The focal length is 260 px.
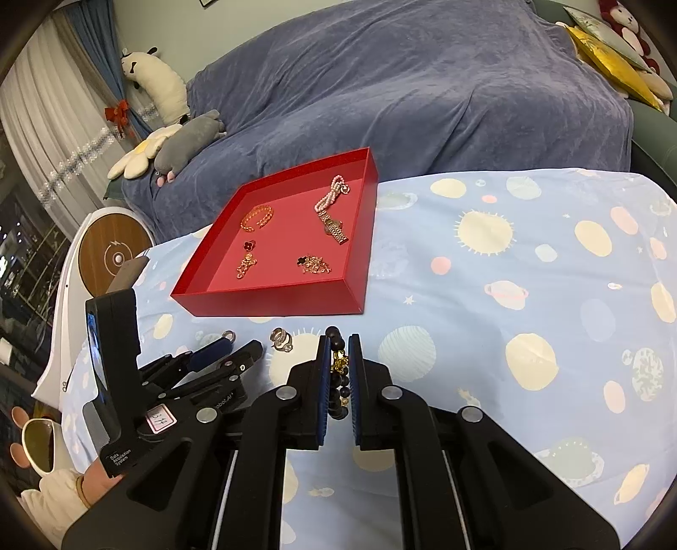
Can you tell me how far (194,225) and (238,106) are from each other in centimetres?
71.0

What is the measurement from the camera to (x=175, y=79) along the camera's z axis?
44.85 inches

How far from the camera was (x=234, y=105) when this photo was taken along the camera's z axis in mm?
1136

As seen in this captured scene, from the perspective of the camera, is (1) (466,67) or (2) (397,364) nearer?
(2) (397,364)

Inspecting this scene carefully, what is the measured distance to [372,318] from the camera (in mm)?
226

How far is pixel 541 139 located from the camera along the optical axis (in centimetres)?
51.0

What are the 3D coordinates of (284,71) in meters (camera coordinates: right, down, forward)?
(-0.250, -0.926, 0.905)

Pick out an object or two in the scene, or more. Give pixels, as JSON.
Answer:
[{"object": "black bead bracelet", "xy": [339, 381]}]

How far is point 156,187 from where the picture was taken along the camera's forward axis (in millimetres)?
1024

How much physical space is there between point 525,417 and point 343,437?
0.440ft

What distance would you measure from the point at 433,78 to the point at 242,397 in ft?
3.32

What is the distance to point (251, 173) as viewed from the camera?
83.2cm

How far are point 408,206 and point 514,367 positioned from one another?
22.1cm

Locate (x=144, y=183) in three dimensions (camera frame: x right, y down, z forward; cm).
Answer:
(-98.6, -46.1, 99.5)

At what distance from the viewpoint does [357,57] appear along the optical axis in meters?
0.80

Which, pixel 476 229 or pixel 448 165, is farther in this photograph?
pixel 448 165

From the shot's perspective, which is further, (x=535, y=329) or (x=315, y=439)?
(x=535, y=329)

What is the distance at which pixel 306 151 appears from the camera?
0.75 m
